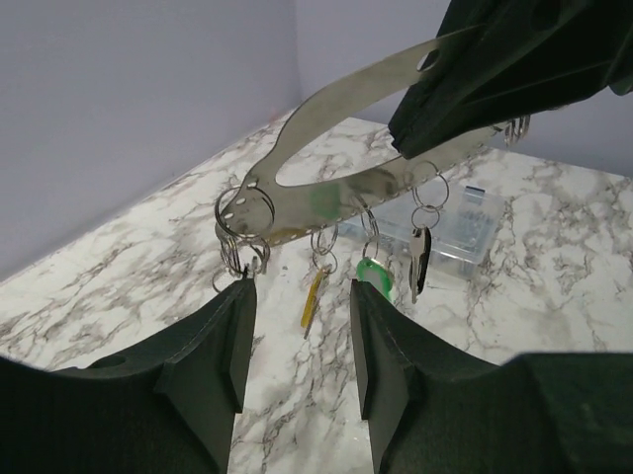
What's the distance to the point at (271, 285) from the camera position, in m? roughly 0.463 meters
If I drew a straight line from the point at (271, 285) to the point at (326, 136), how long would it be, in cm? roughly 41.6 centimeters
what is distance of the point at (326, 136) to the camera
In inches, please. roughly 30.6 inches
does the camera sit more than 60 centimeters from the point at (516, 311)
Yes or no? no
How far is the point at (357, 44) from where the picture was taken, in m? roughly 0.778 meters
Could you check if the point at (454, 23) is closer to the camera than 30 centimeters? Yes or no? yes
